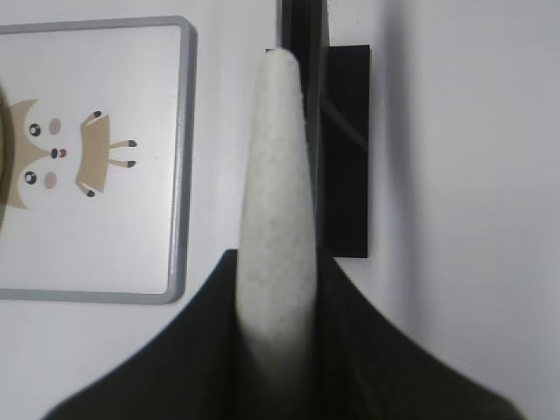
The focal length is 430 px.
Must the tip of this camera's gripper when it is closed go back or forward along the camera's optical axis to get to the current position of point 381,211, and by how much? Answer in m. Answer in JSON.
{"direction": "forward", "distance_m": 0.186}

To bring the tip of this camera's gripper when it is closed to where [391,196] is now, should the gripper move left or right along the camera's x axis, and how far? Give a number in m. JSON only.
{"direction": "right", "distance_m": 0.080}

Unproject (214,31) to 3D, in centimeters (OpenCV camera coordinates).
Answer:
(-5.2, -12.7, 33.7)

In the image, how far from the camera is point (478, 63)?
1.008 ft

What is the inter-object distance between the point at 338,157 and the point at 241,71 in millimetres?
102

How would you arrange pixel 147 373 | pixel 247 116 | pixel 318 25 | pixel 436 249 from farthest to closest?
pixel 247 116 > pixel 436 249 > pixel 318 25 > pixel 147 373

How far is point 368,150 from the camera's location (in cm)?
31.2

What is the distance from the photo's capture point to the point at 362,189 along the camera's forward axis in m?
0.306

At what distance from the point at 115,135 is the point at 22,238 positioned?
10.8cm

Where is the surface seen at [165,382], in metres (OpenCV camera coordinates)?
(-0.017, 0.027, 0.063)

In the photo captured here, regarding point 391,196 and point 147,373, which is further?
point 391,196

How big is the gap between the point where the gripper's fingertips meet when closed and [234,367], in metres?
0.037

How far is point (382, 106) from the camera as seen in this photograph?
31.4 cm

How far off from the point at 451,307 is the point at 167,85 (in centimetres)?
26.3

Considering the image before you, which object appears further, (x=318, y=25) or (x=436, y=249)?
(x=436, y=249)

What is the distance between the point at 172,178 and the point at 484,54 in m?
0.243

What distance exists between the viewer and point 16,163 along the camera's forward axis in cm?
34.3

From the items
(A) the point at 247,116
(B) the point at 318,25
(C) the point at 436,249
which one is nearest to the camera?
(B) the point at 318,25

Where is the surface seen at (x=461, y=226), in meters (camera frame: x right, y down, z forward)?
(0.124, 0.022, 0.298)

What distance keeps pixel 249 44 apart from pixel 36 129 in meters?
0.182

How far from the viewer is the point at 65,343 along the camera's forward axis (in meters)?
0.327

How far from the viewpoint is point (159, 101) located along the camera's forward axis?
33.2cm

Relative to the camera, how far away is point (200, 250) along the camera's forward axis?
32.2 cm

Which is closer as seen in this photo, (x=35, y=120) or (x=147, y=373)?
(x=147, y=373)

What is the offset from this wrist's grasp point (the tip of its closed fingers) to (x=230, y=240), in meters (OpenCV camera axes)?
(-0.037, 0.009, 0.198)

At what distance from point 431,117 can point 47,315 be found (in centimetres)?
32.2

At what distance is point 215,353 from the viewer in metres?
0.071
